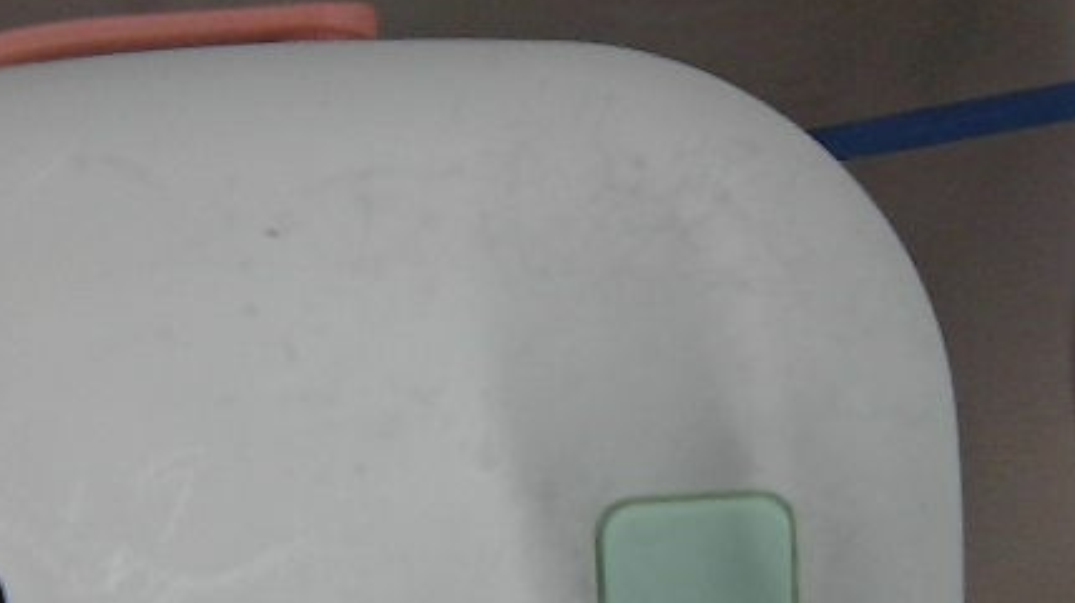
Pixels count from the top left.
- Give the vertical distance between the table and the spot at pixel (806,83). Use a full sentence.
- The spot at pixel (806,83) is 0.0 cm above the table.
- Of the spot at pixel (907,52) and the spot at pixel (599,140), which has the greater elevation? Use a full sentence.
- The one that's higher is the spot at pixel (599,140).
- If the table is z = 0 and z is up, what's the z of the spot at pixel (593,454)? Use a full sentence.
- Measured up from the table, the spot at pixel (593,454) is at 18.8 cm.
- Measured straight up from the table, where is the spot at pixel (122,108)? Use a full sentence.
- The spot at pixel (122,108) is 18.0 cm above the table.
